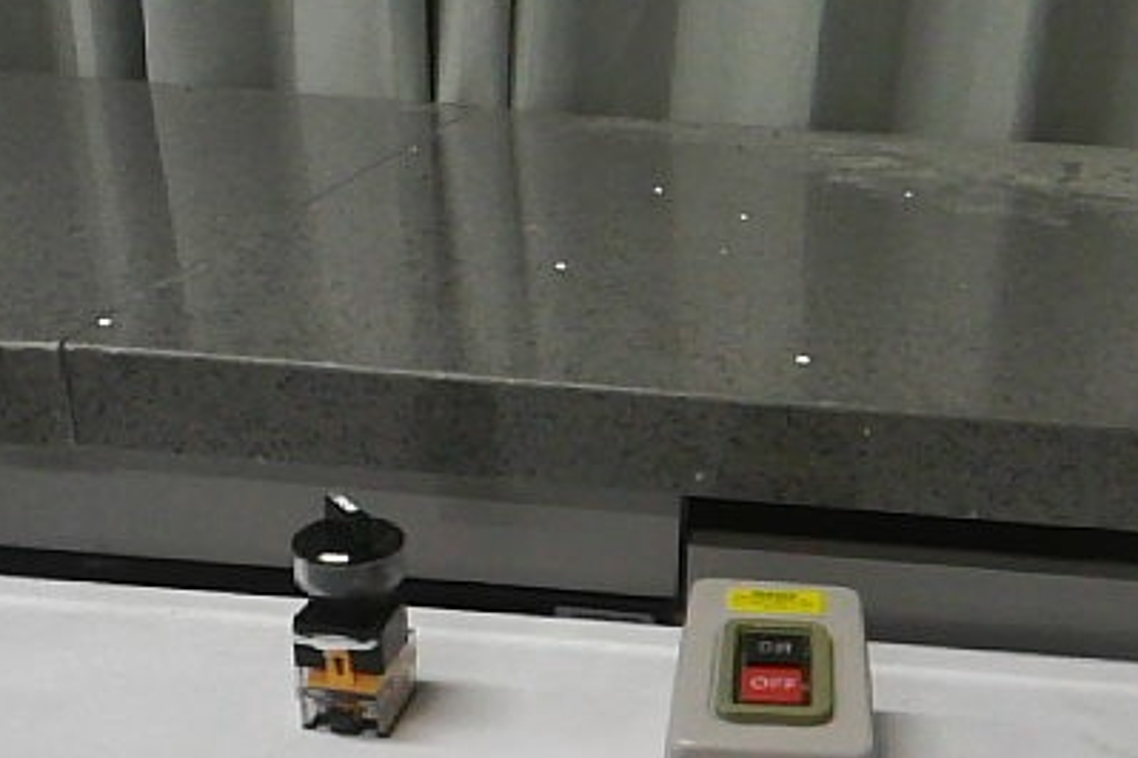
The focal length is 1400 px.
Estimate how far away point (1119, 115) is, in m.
1.060
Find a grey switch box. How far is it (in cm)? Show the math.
Location: (771, 742)
Edges: (668, 729), (873, 739)
Apparent size = √((873 − 668)² + (739 − 729)²) = 205 px
Real size ≈ 5.6 cm
Distance = focal length × real size ÷ apparent size = 1400 × 5.6 ÷ 205 = 38.2 cm
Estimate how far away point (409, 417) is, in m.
0.498
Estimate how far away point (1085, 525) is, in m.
0.497
